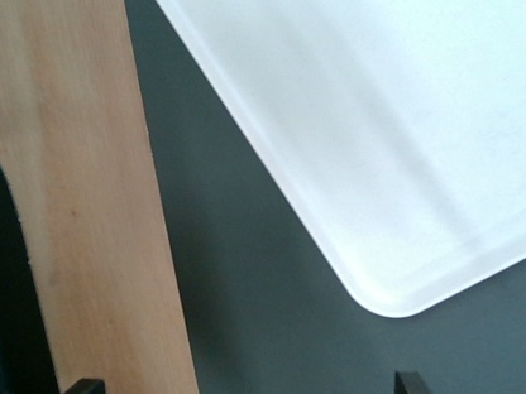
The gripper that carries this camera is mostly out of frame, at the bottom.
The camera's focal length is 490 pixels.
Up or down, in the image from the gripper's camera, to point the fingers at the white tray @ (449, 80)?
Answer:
up
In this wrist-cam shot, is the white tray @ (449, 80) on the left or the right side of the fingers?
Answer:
right
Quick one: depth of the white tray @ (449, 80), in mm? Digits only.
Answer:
295
